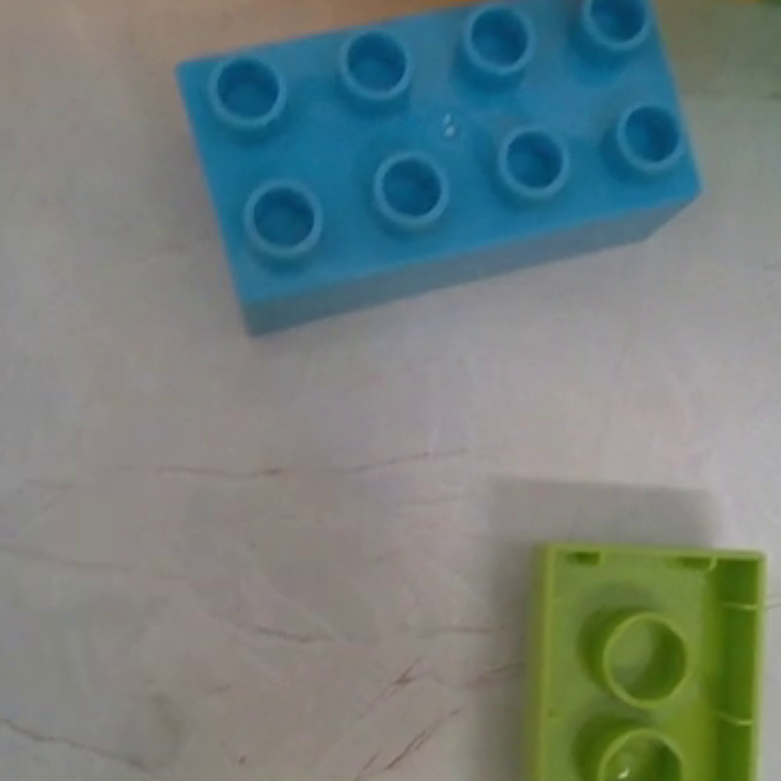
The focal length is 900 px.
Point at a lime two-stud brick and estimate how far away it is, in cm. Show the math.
Location: (642, 711)
Edges: (525, 699), (756, 710)
Span in the image = sqrt((756 - 525)^2 + (710 - 699)^2) = 231 px
Physical span: about 3.4 cm
Depth = focal length * physical span / span in the image = 900 * 3.4 / 231 = 13.2 cm
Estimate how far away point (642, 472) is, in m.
0.138
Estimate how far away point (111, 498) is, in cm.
12.6
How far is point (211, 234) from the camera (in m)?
0.129
